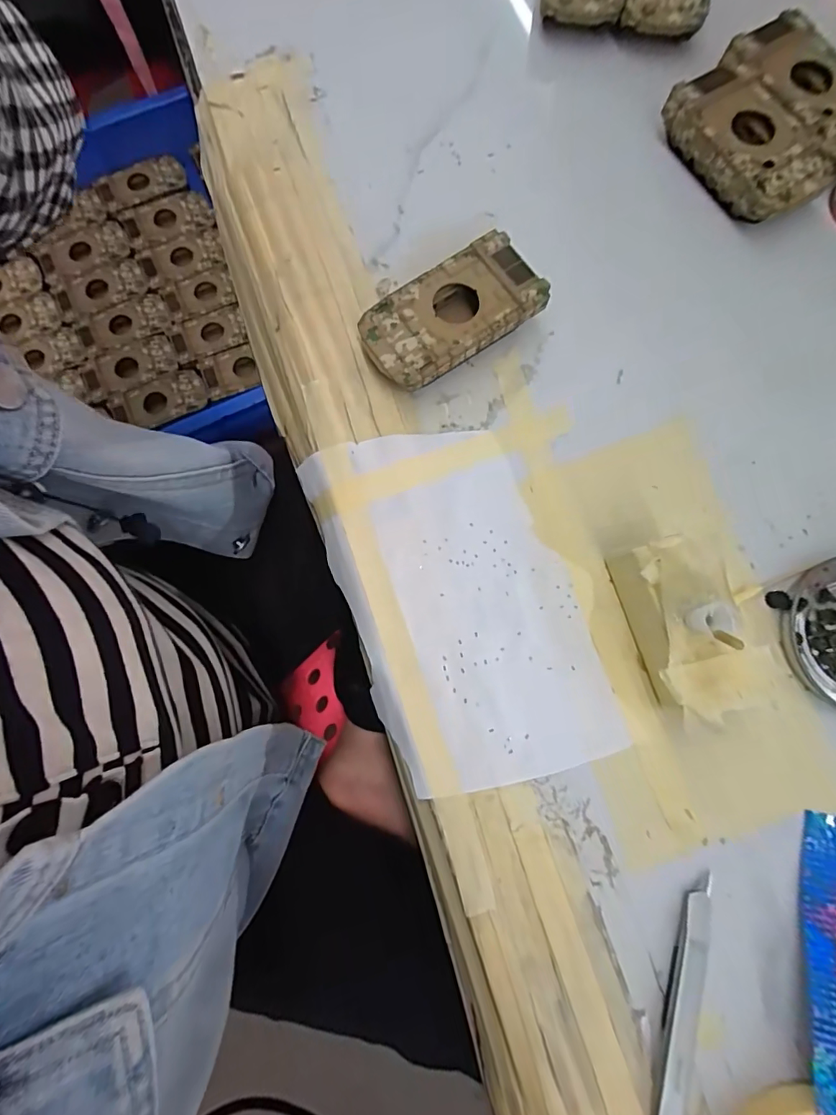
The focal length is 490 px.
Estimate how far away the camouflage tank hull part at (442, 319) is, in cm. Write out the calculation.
Opposite edges: (372, 364), (529, 265)
Physical span: about 10.2 cm
Span in pixels = sqrt((529 - 372)^2 + (364 - 265)^2) = 186 px
Depth = focal length * physical span / span in pixels = 490 * 10.2 / 186 = 26.9 cm
